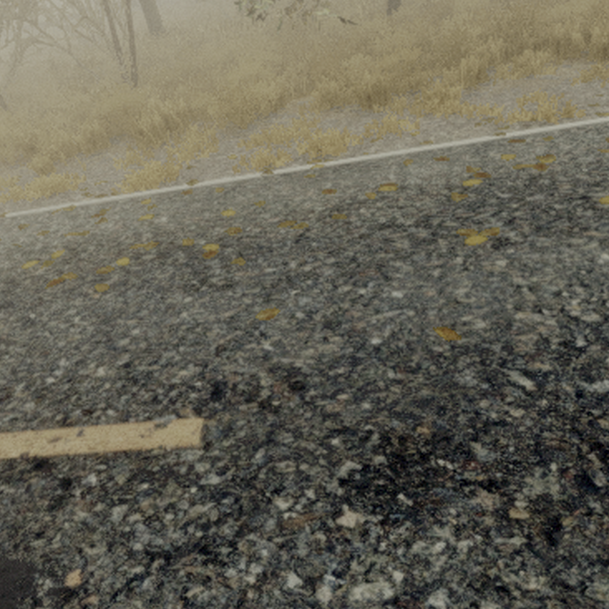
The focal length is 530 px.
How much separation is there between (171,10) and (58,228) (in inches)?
794

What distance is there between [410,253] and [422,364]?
1122 millimetres

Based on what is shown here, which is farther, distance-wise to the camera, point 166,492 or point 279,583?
point 166,492

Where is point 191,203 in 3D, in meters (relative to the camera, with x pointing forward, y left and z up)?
(5.10, 1.12, 0.98)

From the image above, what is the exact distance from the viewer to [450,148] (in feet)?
17.3

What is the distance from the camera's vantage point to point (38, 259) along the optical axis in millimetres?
4491

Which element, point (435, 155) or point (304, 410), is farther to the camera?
point (435, 155)

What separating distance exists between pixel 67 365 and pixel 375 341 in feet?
6.02

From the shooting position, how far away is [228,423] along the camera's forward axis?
2.52 meters

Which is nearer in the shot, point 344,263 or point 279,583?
point 279,583

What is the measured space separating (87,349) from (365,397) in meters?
1.78

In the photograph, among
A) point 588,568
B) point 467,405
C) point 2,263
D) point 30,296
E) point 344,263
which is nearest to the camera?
point 588,568

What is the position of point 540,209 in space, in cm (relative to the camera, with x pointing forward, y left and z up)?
(388, -161, 65)

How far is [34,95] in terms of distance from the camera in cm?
1224

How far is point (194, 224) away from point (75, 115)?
632 cm

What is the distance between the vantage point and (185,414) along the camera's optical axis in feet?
8.59

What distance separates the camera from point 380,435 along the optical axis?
2.36 m

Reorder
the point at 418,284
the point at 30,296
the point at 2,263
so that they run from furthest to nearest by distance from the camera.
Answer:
1. the point at 2,263
2. the point at 30,296
3. the point at 418,284

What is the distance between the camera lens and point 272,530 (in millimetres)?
2045

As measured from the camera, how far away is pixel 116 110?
776 centimetres

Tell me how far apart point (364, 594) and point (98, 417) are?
1595 mm

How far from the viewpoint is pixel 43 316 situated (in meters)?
3.62

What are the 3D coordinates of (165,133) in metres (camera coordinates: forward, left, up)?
(7.73, 2.09, 2.52)
